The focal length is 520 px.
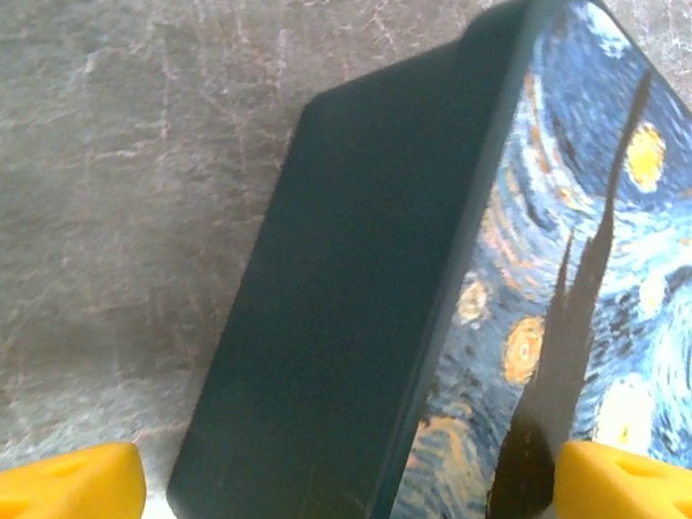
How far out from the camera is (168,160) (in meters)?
0.122

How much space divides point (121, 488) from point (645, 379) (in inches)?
3.95

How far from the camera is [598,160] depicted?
0.088 metres

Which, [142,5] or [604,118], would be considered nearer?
[604,118]

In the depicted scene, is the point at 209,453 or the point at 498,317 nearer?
the point at 498,317

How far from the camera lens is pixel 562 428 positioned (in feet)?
0.300

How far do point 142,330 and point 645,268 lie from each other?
0.109m

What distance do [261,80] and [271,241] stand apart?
4.3 centimetres

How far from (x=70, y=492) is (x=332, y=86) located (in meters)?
0.117

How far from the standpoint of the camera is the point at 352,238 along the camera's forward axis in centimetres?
9.4

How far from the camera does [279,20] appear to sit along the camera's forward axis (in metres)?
0.136

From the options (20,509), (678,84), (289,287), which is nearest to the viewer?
(20,509)

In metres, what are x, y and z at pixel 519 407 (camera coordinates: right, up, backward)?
(0.028, -0.024, -0.084)

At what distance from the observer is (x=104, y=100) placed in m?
0.114

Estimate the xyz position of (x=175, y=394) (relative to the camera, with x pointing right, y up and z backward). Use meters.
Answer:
(-0.042, -0.034, -0.126)

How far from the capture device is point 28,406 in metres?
0.108

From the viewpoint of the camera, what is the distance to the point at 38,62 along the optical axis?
0.349 feet

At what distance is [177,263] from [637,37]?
22.8cm

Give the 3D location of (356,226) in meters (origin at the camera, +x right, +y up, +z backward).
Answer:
(0.002, 0.006, -0.094)

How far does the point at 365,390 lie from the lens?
7.6cm

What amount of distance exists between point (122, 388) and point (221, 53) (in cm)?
8.4

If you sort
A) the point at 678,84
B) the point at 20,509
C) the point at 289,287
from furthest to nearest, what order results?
1. the point at 678,84
2. the point at 289,287
3. the point at 20,509

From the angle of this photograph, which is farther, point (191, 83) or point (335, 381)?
point (191, 83)
